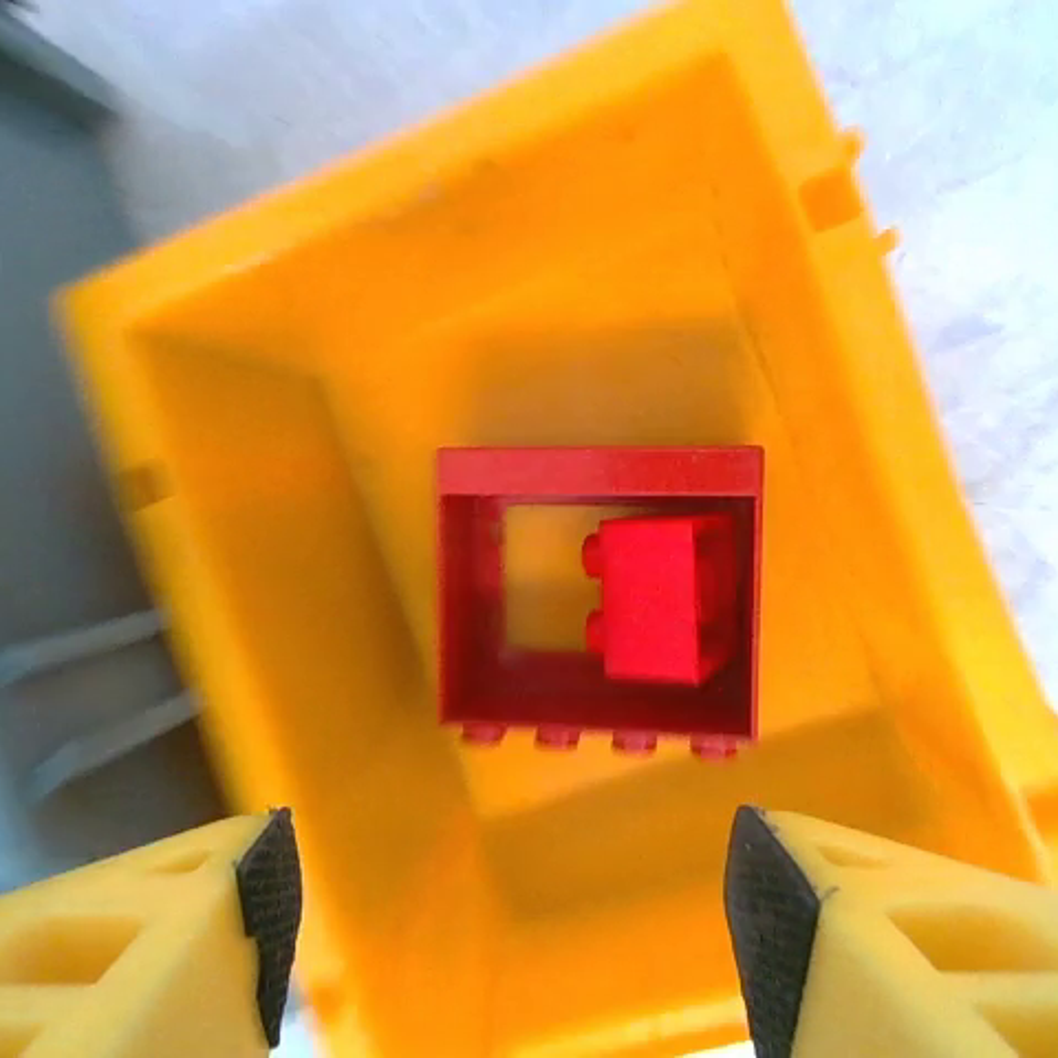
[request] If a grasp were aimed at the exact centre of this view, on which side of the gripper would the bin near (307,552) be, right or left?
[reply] left
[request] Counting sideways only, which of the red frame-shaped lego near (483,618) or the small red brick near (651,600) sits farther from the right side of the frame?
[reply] the red frame-shaped lego
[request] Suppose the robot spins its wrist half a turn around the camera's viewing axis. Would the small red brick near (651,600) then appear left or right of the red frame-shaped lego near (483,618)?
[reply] left
